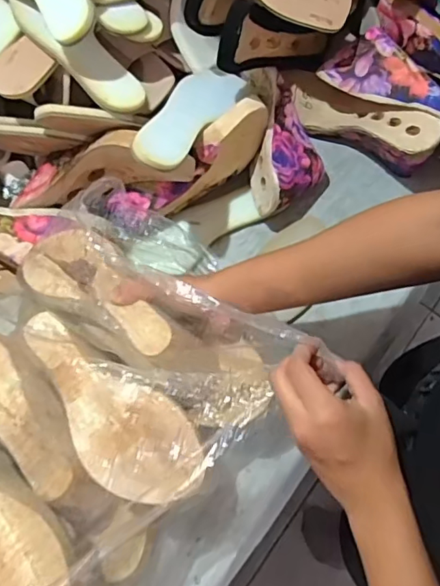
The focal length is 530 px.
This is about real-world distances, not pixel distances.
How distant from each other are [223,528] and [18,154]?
48.0cm

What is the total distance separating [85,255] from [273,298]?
0.19m

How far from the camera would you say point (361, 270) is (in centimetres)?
42.3

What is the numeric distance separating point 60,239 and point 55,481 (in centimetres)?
21.5

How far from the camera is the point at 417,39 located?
1.843ft

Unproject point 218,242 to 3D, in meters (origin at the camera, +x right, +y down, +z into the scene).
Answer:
(0.000, -0.065, 0.643)

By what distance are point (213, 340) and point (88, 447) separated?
13.4 cm

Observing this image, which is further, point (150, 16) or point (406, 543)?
point (150, 16)

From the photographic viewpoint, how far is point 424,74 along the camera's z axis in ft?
1.81

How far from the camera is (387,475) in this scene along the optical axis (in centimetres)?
38.4

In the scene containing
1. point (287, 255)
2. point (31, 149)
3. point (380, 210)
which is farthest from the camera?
point (31, 149)

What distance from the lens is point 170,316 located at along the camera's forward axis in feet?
1.73

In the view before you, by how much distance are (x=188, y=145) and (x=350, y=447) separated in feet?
1.09

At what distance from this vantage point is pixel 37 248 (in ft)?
1.88

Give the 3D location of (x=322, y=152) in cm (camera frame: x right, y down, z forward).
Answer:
(13.5, -18.5, 66.2)

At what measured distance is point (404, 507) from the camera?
0.37 meters

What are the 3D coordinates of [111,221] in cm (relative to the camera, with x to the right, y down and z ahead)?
(-12.0, -8.5, 61.8)

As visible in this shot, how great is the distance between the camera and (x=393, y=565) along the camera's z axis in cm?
36.8

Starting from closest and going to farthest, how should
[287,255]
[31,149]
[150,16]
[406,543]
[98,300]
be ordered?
1. [406,543]
2. [287,255]
3. [98,300]
4. [150,16]
5. [31,149]

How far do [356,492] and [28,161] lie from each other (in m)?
0.54

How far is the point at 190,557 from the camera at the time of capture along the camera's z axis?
1.813 ft

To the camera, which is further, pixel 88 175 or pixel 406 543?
pixel 88 175
